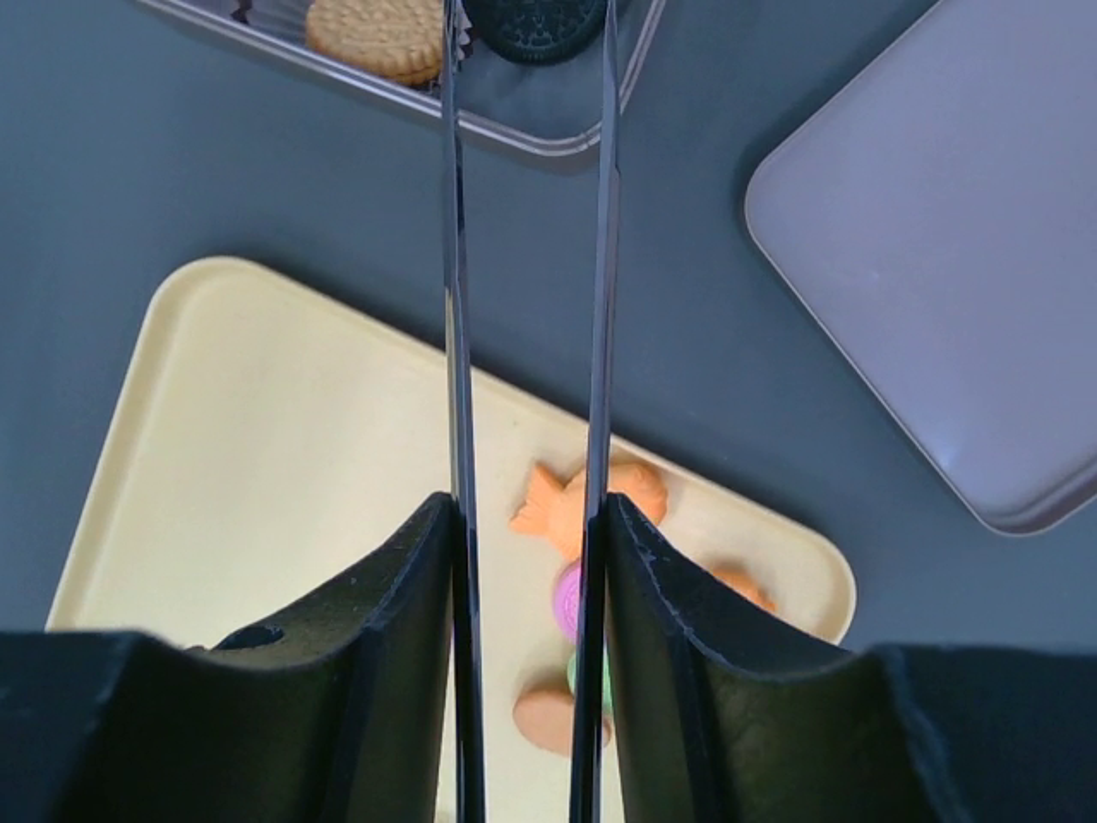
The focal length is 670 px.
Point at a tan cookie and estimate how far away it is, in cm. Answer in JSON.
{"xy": [377, 35], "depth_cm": 21.4}
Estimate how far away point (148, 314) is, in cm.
26.0
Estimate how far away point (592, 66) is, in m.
0.241
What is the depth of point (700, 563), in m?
0.284
